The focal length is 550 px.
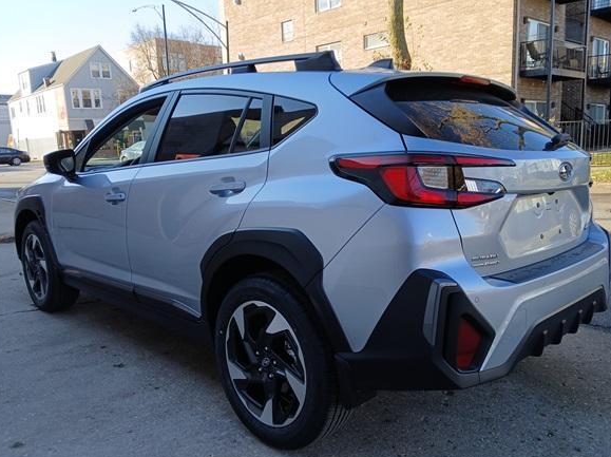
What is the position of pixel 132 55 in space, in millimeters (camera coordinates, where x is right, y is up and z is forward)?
(-16614, 16606, 53087)

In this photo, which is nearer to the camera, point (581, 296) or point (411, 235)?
point (411, 235)

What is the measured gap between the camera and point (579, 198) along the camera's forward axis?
2.86m

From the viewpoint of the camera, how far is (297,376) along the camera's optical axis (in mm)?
2496

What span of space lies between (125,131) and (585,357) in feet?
11.6

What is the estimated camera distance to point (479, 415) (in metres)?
2.92

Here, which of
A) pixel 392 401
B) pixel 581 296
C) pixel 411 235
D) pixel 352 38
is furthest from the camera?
pixel 352 38

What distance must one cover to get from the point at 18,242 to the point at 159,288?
2.65 m

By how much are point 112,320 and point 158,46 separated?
147 ft

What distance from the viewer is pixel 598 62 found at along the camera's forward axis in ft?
91.4

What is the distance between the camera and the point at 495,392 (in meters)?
3.17

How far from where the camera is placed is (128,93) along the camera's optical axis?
1970 inches

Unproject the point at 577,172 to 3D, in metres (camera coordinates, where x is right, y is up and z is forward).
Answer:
(1.37, 0.28, 2.77)

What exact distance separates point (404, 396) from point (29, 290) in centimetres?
364

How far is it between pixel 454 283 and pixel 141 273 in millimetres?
2103

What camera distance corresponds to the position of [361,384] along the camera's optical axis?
2.27m

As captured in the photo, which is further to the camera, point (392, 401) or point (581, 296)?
point (392, 401)

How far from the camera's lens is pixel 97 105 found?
53.2 m

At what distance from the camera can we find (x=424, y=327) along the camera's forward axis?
2.08 metres

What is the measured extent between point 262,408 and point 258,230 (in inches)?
35.2

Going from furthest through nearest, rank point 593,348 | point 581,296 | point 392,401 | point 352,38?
point 352,38 → point 593,348 → point 392,401 → point 581,296

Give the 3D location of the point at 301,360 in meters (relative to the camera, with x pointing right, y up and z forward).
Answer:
(-0.02, -0.59, 2.45)

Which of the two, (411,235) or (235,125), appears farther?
(235,125)
